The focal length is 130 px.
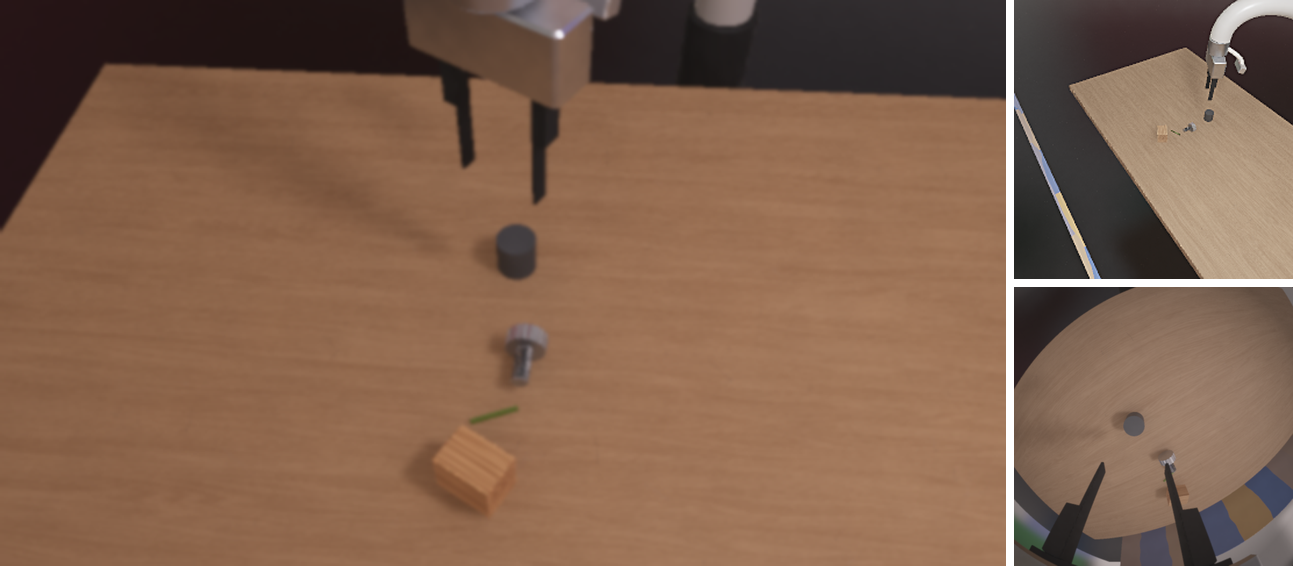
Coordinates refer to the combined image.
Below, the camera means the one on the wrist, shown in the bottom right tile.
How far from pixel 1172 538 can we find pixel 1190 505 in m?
0.38

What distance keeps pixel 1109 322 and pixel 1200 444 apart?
357mm

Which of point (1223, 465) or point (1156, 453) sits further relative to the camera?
point (1223, 465)

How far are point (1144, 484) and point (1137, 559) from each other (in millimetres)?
635

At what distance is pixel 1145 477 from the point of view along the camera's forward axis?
0.32m

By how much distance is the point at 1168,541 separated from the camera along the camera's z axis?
0.51 meters

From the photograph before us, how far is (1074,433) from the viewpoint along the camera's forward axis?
0.26m

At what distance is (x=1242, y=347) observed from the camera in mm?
236

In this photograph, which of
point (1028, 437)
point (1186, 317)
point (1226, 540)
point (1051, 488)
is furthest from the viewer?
point (1226, 540)

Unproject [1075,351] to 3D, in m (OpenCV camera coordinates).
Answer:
(-0.167, -0.166, 0.207)

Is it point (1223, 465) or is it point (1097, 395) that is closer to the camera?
point (1097, 395)

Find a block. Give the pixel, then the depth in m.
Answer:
(1181, 494), 0.301 m

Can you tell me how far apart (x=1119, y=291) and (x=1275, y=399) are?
0.66m

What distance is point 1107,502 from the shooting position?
33.9 centimetres

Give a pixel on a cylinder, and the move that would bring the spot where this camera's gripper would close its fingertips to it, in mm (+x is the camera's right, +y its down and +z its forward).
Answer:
(1134, 424), offset (-13, -54, 86)

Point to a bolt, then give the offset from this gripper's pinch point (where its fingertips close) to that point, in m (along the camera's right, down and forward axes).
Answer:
(1167, 458), offset (0.053, 0.018, 0.119)

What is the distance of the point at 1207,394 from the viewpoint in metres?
0.27

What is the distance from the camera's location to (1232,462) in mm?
337

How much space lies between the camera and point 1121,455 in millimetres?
290

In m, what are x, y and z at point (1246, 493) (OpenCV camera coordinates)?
(0.544, 0.379, 0.520)
